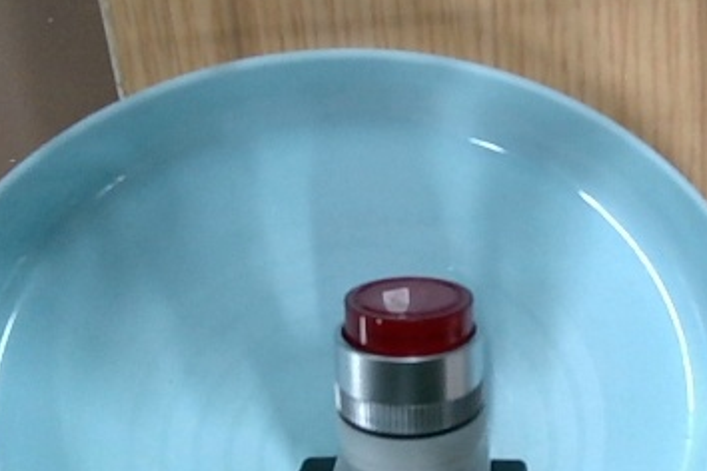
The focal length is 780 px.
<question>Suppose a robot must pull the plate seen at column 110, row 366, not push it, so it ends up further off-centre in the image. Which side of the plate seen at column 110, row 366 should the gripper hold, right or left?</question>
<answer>Left.</answer>
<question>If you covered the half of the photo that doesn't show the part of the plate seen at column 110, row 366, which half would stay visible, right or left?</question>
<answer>Left.</answer>
